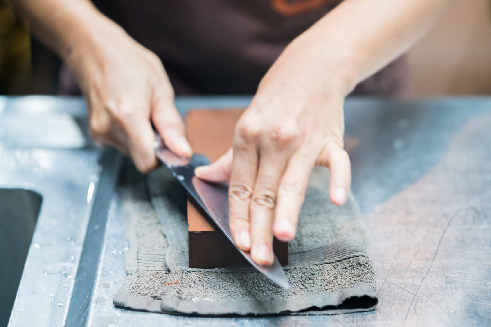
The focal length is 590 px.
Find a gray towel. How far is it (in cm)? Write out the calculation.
Location: (242, 289)
Opposite edges: (128, 251), (372, 267)
Size in pixels = sqrt((372 - 128)^2 + (267 - 251)^2) = 245 px
Actual size ≈ 16.3 cm
Distance = focal length * actual size / size in pixels = 590 * 16.3 / 245 = 39.3 cm
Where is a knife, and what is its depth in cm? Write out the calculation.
Location: (211, 201)
Opposite edges: (155, 134), (286, 288)
Size in pixels = sqrt((286 - 155)^2 + (288 - 134)^2) = 202 px
Actual size ≈ 14.5 cm
Distance = focal length * actual size / size in pixels = 590 * 14.5 / 202 = 42.4 cm
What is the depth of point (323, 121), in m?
0.406
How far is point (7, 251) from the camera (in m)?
0.469
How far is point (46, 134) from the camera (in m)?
0.546
